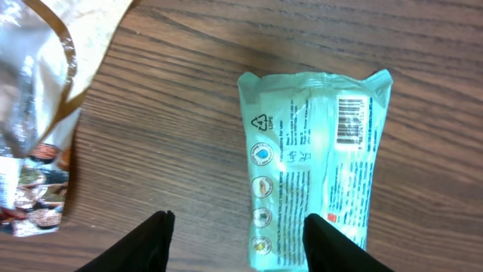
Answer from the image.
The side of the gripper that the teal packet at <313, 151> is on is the right.
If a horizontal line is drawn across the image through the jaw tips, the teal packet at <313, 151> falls above it.
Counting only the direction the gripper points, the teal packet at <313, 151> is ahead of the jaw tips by 2.1 in.
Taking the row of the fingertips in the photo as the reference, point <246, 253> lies below it.
